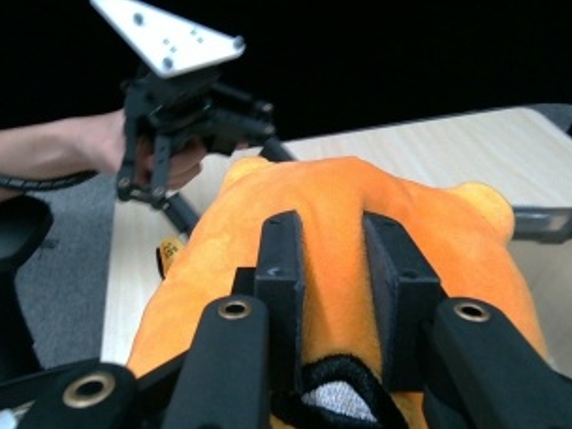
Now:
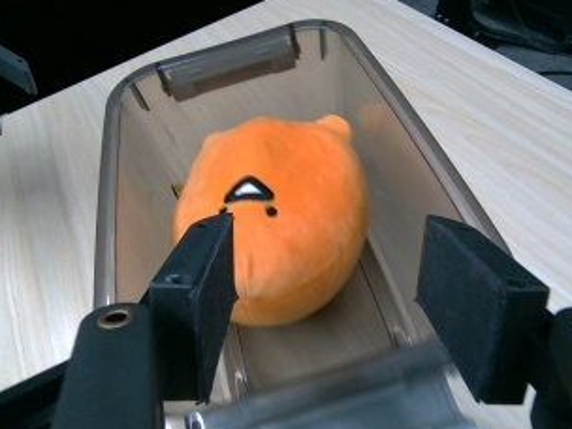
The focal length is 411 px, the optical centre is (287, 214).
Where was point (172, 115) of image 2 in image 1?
hidden
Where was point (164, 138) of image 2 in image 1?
hidden
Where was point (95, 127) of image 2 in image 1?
hidden
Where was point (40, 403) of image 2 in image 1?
on the gripper
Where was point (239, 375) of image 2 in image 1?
out of view
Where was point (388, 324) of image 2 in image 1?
out of view
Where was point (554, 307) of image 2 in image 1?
out of view
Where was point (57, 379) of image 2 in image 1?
on the gripper
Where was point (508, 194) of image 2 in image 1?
out of view
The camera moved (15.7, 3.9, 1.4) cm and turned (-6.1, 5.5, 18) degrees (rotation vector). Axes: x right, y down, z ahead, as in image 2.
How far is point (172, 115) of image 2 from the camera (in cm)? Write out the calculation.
In image 1: hidden, so can't triangulate
Depth by eye ≈ 29.3 cm
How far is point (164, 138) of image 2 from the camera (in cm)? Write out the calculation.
In image 1: hidden, so can't triangulate
Depth by eye ≈ 29.6 cm
